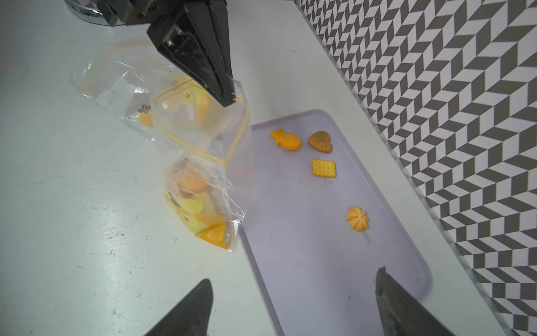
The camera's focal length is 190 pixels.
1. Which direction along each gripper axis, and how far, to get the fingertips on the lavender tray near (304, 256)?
right by 3.9 cm; down by 16.6 cm; forward by 16.1 cm
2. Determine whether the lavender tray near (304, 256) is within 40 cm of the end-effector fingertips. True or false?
true
